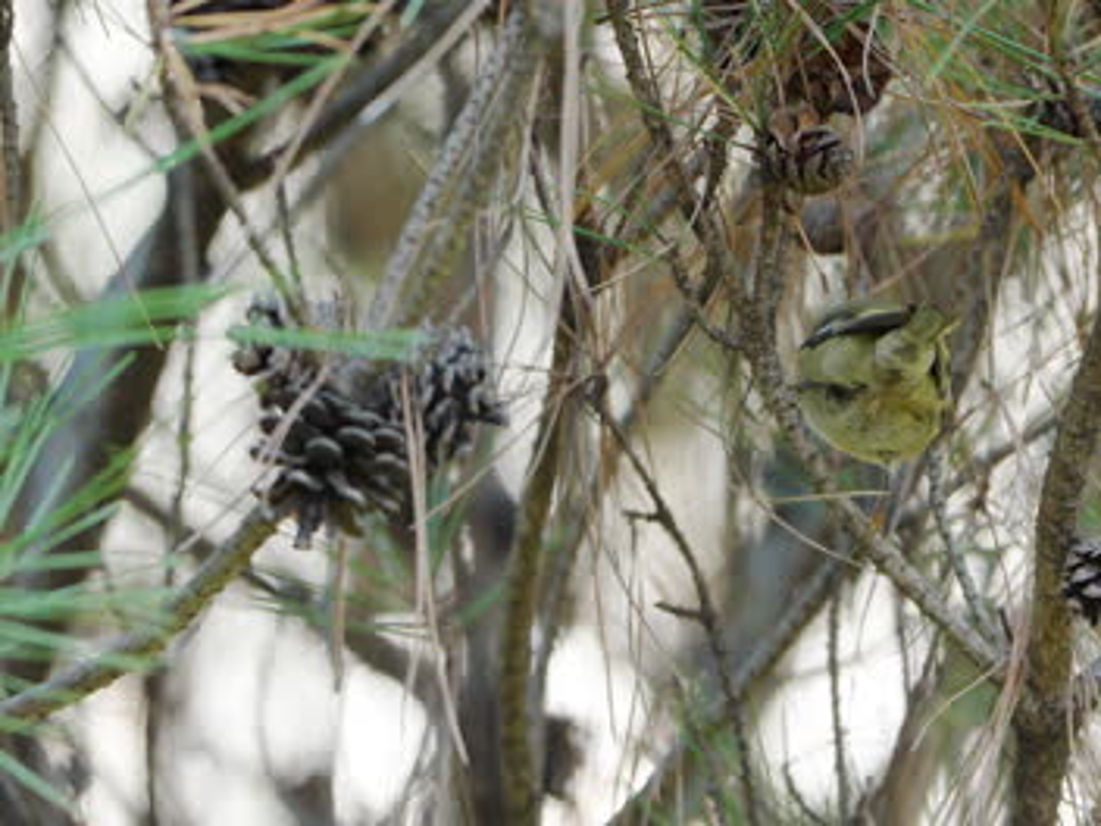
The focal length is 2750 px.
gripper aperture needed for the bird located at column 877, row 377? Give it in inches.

Close to 1.9 inches.

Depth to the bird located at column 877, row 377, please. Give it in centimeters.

Around 86.5 centimeters.

